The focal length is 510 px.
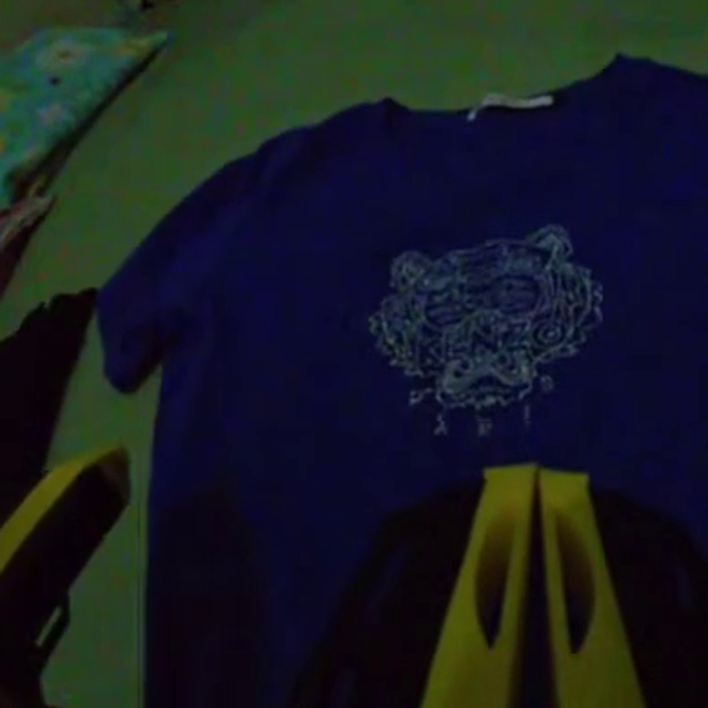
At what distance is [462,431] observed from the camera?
26.4 centimetres

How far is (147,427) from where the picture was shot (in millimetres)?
373

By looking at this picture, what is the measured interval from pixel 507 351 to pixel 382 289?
9.8 centimetres

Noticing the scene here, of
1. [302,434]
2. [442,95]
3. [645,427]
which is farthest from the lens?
[442,95]

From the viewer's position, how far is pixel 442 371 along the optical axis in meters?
0.289

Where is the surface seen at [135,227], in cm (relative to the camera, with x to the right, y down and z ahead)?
(-24.4, -14.3, 55.9)

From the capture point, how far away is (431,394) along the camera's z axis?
11.18 inches

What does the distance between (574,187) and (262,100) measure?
425 mm

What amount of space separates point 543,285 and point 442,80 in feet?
0.918

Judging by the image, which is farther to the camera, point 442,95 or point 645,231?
point 442,95

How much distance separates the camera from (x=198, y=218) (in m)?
0.472

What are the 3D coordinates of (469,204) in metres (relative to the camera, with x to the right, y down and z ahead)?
(0.073, -0.105, 0.348)

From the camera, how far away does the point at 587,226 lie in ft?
0.982

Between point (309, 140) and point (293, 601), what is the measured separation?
0.378m

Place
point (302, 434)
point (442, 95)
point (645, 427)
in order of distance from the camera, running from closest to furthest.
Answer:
point (645, 427) → point (302, 434) → point (442, 95)

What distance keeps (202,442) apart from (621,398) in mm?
259

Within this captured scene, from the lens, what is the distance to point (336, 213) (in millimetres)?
395

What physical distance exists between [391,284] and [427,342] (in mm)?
55

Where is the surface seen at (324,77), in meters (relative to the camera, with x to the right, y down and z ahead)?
(-0.053, -0.314, 0.568)

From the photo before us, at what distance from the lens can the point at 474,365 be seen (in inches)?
11.07

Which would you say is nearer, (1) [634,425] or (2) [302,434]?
(1) [634,425]

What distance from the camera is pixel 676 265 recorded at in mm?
258
